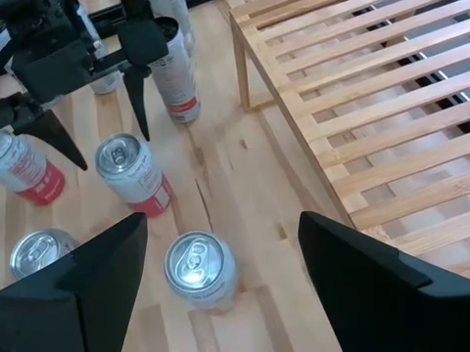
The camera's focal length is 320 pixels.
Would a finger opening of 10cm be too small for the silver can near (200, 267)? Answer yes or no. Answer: No.
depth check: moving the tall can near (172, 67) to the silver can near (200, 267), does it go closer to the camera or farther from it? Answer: Closer.
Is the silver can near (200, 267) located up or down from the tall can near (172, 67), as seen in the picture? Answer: Down.
